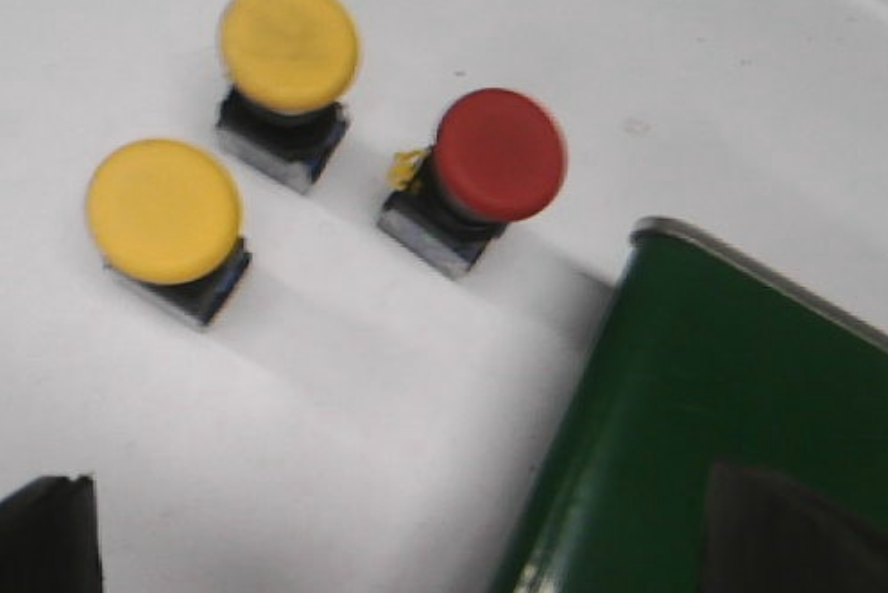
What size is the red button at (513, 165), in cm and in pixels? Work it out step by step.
Real size ≈ 3.7 cm
Opposite edges: (446, 115), (554, 196)
Size in pixels = sqrt((554 - 446)^2 + (196 - 115)^2) = 135 px
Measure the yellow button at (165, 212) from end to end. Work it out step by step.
Real size ≈ 3.7 cm
Opposite edges: (88, 212), (240, 212)
Size in pixels = 240 - 88 = 152 px
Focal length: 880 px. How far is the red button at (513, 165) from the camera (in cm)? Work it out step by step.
Distance from the camera = focal length * real size / size in pixels = 880 * 3.7 / 135 = 24.1 cm
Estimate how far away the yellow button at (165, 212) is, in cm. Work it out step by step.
Distance from the camera = focal length * real size / size in pixels = 880 * 3.7 / 152 = 21.4 cm
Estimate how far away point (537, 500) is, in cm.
23.9
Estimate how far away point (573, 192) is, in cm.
32.7
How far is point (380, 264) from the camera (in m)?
0.309
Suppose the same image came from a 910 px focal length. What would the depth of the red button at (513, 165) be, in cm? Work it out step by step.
Distance from the camera = focal length * real size / size in pixels = 910 * 3.7 / 135 = 24.9 cm
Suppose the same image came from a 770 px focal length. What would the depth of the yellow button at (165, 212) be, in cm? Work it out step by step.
Distance from the camera = focal length * real size / size in pixels = 770 * 3.7 / 152 = 18.7 cm
